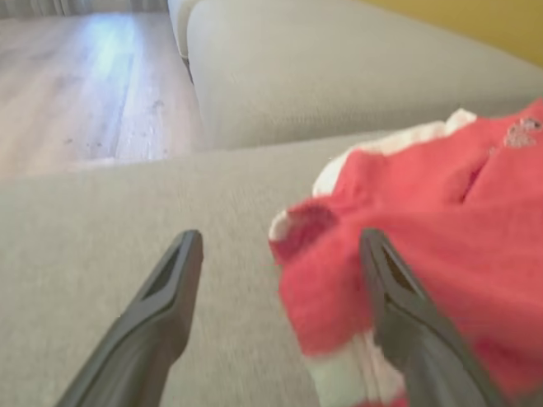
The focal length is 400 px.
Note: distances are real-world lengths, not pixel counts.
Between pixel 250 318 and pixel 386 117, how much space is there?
43.2cm

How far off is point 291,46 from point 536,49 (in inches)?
18.31

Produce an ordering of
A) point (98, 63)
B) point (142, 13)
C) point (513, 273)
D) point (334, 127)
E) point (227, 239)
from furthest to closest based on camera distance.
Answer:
point (142, 13), point (98, 63), point (334, 127), point (227, 239), point (513, 273)

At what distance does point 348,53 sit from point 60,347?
61.0 centimetres

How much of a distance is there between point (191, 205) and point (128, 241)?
49mm

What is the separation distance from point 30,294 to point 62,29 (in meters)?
3.000

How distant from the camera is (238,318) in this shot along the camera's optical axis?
0.186 m

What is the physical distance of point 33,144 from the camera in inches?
47.80

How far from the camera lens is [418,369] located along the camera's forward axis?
0.075 meters

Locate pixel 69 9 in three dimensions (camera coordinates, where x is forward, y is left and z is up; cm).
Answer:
(309.2, 154.3, 148.7)

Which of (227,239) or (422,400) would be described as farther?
(227,239)

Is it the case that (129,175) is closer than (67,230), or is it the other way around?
(67,230)

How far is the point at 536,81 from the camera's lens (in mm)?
619

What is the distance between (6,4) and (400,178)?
3715 millimetres

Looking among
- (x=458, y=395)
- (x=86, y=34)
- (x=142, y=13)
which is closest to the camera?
(x=458, y=395)

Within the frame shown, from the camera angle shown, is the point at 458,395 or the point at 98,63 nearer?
the point at 458,395

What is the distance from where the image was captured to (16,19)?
2.946 meters

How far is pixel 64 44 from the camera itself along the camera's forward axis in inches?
89.46

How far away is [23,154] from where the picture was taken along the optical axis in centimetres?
115.9

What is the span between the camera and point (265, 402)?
0.153 metres

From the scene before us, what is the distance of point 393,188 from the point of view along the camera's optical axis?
0.230 metres

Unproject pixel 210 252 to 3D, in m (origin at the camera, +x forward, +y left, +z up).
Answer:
(0.226, 0.034, -0.028)

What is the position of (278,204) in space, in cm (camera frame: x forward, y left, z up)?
(26.6, -0.5, -0.1)
